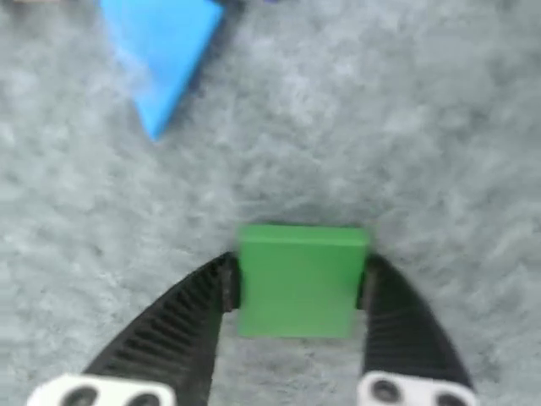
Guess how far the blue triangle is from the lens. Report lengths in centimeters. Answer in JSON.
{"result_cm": 9}

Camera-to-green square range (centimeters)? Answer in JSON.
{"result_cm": 11}

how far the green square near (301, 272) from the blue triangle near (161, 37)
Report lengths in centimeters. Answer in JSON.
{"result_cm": 7}

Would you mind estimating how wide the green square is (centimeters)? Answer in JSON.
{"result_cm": 3}

